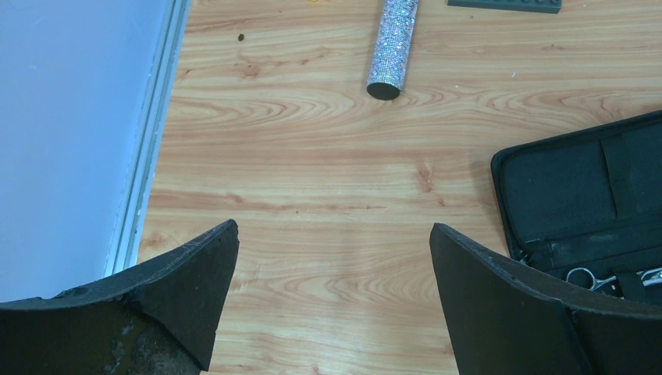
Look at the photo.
The camera depth at pixel 16,290 is 33.6 cm.
Judging by eye, pixel 594,173 is 31.2 cm from the camera.
The distance from the camera to pixel 158,101 is 47.5 cm.
The camera is separated from pixel 59,232 by 37.8 cm.
From the lens, pixel 307,273 is about 35.0 cm away.
